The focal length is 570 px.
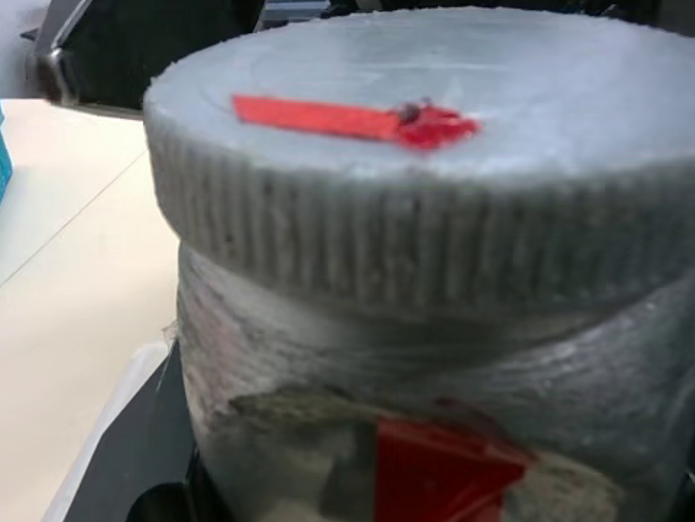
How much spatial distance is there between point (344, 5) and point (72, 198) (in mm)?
396

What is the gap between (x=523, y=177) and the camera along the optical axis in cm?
4.4

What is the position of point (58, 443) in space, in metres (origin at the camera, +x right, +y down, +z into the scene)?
(-0.127, 0.080, 0.244)

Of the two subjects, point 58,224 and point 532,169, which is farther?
point 58,224

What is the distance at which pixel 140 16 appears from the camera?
0.077 m

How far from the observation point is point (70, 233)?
409 millimetres

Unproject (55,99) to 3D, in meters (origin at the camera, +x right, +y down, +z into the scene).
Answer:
(-0.036, -0.020, 0.069)

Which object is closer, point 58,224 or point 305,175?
point 305,175

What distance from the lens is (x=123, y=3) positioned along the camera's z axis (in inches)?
2.92

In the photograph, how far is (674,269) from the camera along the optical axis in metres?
0.050

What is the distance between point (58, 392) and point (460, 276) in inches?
10.99

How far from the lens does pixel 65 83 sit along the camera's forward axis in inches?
2.70

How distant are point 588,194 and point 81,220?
0.442m

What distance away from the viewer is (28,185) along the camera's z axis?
476 mm

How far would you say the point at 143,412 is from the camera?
6.8 centimetres
